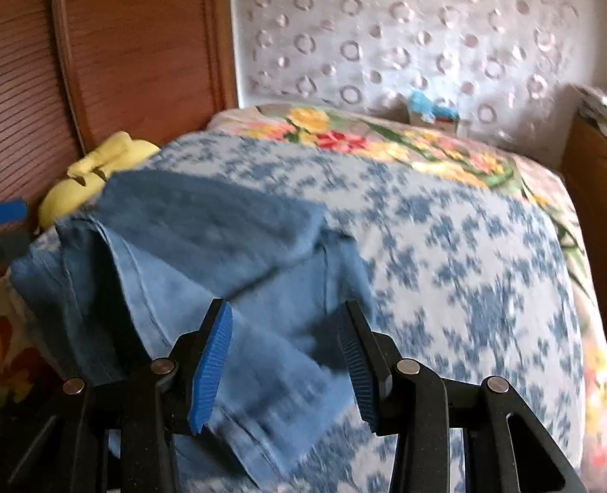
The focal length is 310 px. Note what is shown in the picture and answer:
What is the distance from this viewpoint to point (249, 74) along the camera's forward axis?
219.6cm

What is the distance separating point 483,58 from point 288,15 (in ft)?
4.431

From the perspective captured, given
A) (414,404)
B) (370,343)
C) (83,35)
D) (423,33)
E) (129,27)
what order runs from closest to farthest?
(414,404) < (370,343) < (83,35) < (129,27) < (423,33)

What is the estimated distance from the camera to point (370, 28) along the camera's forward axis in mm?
1703

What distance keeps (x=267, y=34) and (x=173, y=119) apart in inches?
53.45

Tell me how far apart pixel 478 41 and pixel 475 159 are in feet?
3.328

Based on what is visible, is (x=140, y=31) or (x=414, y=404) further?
(x=140, y=31)

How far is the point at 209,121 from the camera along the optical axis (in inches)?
51.81

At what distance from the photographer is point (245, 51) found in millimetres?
2080

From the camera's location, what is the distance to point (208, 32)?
1.105 m

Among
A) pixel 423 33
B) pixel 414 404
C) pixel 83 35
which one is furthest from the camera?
pixel 423 33

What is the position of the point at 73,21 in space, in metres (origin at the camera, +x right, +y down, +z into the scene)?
(-0.629, -0.645, 0.551)

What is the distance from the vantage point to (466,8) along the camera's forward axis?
1377 mm

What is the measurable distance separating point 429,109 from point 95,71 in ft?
6.017

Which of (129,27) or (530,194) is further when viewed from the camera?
(530,194)

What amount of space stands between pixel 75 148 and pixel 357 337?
954 millimetres

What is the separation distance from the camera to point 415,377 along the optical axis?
76 mm

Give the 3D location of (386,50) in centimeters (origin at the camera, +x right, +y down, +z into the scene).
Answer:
(57.7, -128.5, 177.1)

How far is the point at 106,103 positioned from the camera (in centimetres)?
79.1

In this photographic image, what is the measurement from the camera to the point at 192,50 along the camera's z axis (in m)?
1.071

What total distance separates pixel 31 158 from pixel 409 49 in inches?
82.61

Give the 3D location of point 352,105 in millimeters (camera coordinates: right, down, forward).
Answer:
(364, -1006, 2102)

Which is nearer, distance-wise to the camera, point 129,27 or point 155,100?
point 129,27
